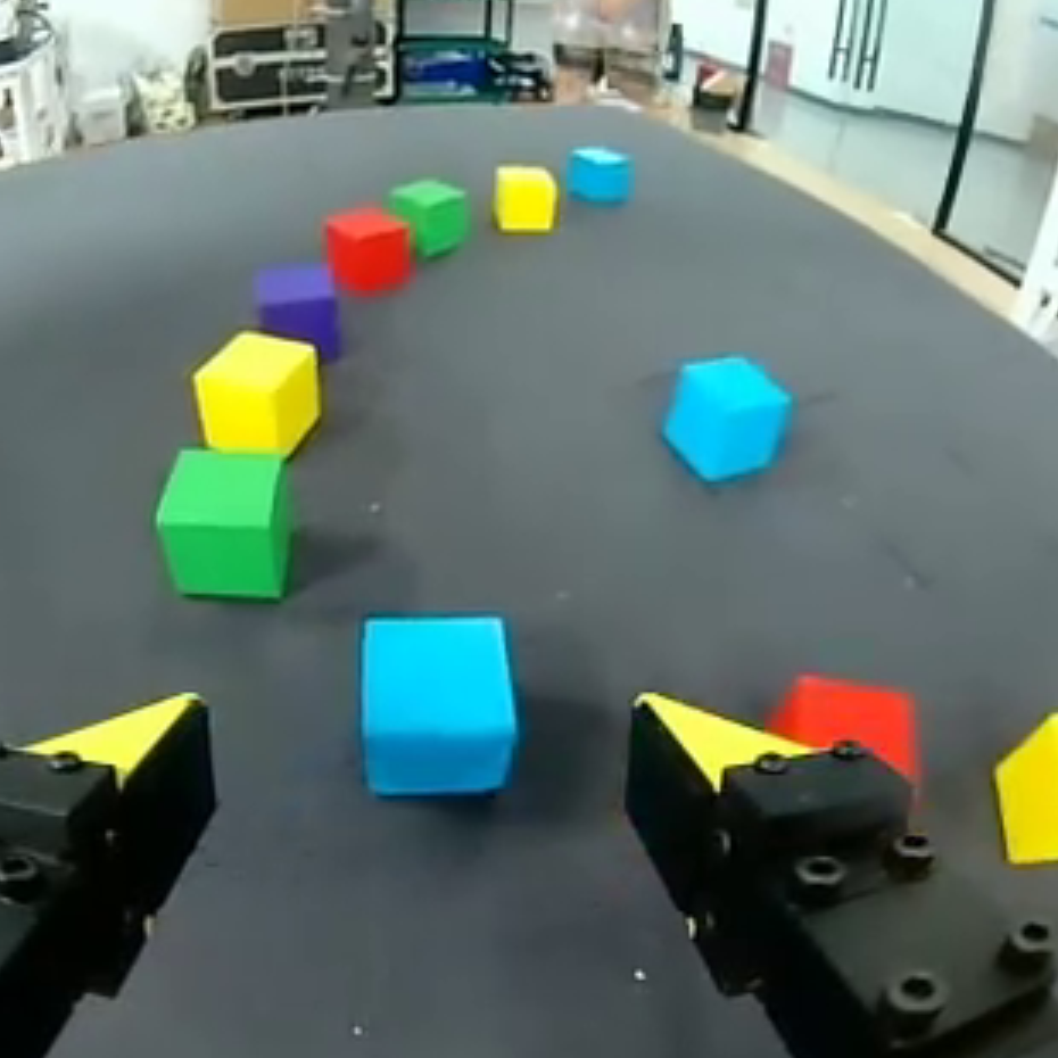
After spinning the image half a turn, is the red cube located at (820, 715) on the right-hand side?
no
If the gripper is at the image centre, which way, left or right, must it move in the image to get away from the red cube located at (820, 715)?
left
Would the red cube located at (820, 715) take up less of the picture if it were relocated to the purple cube located at (298, 302)'s position?
yes
Under the rule 'ignore the purple cube located at (298, 302) unless it is the farther of it and the blue cube located at (441, 728) from the lens', is the purple cube located at (298, 302) ignored?
no
If the robot collected items in top-down order as shown in the photo, which of the yellow cube located at (261, 380) or the red cube located at (820, 715) would be collected earlier?
the yellow cube
If y grows downward from the top of the photo, does the purple cube located at (298, 302) have a bigger y than the blue cube located at (441, 728)?
no
